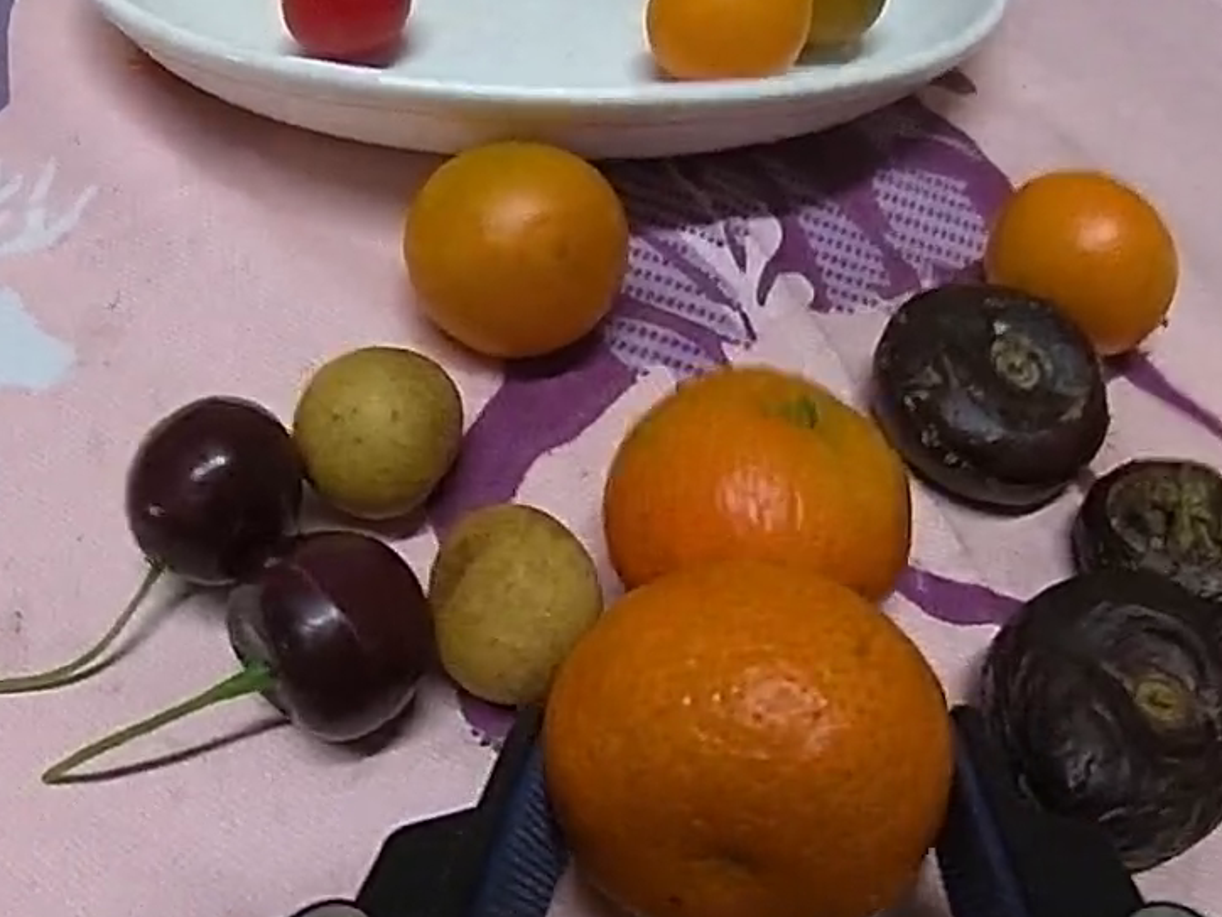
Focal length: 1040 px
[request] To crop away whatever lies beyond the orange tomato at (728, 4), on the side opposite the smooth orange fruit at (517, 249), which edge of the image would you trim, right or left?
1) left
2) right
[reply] 2
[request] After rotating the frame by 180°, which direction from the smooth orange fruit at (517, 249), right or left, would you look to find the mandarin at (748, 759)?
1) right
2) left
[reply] 2
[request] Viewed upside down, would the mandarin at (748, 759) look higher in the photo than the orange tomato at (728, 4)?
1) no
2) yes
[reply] 2
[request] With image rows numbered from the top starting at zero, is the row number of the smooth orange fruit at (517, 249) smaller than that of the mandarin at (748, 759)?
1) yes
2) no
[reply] 1
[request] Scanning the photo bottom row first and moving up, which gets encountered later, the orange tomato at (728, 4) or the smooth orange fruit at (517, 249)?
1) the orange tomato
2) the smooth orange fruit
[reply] 1
